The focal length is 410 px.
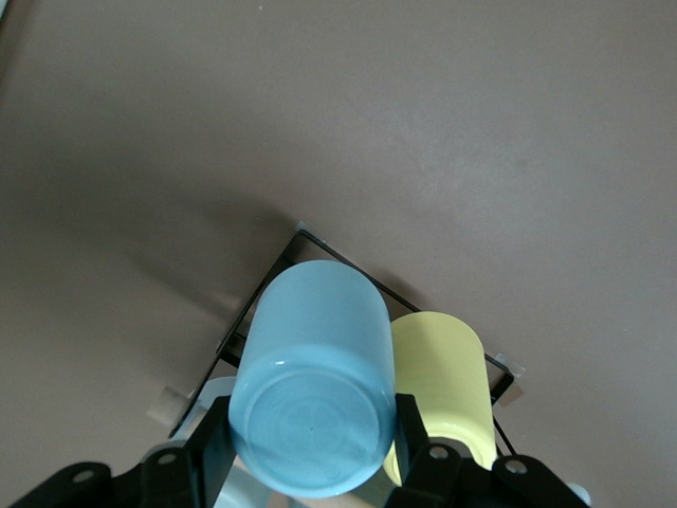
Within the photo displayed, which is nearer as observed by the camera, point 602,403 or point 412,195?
point 412,195

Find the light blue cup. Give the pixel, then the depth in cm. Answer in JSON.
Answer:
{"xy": [315, 393], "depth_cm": 13.4}

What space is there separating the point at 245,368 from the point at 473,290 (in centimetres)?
25.4

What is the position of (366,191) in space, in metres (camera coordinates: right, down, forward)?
(0.020, -0.054, 0.325)

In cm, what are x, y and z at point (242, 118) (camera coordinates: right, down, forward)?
(-7.5, -10.7, 31.0)

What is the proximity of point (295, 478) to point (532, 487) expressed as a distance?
77 millimetres

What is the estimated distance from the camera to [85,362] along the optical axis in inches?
14.27

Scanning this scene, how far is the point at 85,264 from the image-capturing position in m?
0.339

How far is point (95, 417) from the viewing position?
37.7 centimetres

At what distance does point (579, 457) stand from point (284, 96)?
42.5 centimetres

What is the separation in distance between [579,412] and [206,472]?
37.7 centimetres

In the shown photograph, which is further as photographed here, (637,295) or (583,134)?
(637,295)

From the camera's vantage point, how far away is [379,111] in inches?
12.19

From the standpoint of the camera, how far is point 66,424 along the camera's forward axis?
379mm

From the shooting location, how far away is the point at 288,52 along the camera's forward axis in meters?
0.298

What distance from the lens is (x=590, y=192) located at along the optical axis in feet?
1.072

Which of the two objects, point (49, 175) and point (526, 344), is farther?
point (526, 344)

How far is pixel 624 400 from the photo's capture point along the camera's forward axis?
37.7cm
